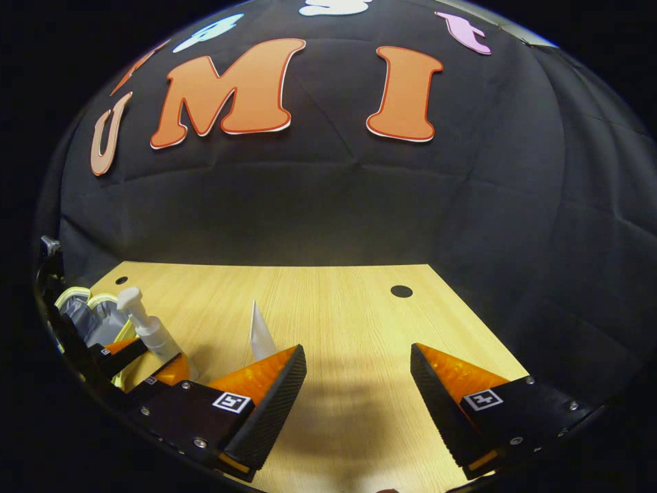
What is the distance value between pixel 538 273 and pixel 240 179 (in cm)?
83.6

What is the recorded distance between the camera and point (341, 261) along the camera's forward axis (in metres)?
0.61

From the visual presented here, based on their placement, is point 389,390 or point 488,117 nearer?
point 389,390

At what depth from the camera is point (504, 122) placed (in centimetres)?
36.3

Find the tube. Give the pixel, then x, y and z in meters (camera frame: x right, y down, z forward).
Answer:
(259, 334), at (-0.076, 0.105, 0.211)

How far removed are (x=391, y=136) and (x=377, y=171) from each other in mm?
99

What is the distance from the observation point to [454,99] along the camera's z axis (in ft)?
1.15

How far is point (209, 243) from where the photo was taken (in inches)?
21.53

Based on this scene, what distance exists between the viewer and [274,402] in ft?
0.26

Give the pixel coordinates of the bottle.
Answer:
(145,325)

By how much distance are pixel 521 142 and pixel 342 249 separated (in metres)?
0.65

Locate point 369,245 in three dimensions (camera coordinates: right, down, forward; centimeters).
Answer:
(11.0, -0.3, 58.2)

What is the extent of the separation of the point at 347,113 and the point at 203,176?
0.35 m

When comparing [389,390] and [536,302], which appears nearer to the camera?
[389,390]

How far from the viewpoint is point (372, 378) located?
0.27 metres

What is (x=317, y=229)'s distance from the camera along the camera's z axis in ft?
1.78

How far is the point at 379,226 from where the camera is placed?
0.55m

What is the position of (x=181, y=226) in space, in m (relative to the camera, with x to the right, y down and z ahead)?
(-0.407, -0.063, 0.507)
